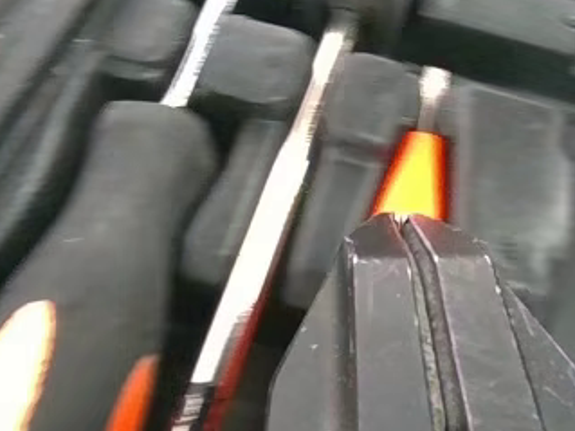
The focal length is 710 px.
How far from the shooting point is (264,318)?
10.6 cm

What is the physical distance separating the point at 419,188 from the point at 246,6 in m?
0.06

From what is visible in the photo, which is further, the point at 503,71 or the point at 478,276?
the point at 503,71

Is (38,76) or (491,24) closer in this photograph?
(38,76)

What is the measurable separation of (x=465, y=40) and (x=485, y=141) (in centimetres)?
3.4

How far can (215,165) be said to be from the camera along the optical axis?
4.69 inches

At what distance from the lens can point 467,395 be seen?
0.07m

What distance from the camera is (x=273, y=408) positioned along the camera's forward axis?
82 millimetres

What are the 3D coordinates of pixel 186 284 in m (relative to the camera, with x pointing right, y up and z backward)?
(-0.015, -0.010, -0.106)

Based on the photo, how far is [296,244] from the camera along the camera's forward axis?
111 millimetres

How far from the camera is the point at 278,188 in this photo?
0.12 meters

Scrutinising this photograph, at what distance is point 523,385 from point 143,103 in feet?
0.25

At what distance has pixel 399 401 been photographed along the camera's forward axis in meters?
0.07

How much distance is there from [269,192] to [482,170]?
0.04 meters

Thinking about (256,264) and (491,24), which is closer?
(256,264)

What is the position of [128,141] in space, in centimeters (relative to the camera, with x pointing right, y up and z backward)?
(-2.5, 1.2, -11.5)

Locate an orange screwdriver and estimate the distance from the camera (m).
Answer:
(408, 174), 0.117 m

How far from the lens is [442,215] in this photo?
0.11 meters
